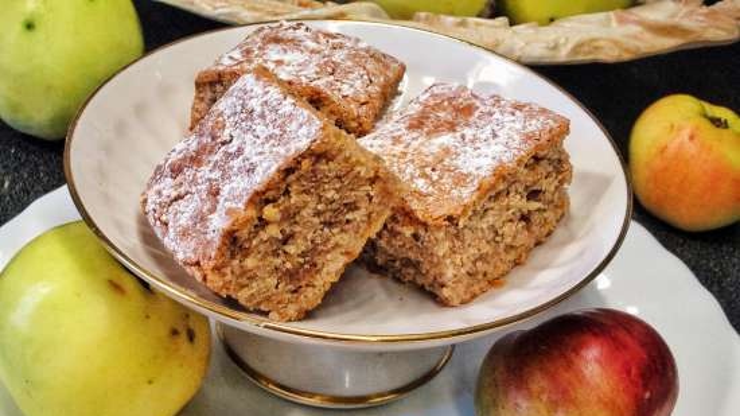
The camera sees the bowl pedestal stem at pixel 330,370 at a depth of 17 inches.
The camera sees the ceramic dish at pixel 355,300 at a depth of 16 inches.
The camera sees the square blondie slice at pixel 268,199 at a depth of 14 inches.
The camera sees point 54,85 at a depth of 21 inches.
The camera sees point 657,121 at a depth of 21 inches.
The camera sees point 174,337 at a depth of 16 inches.
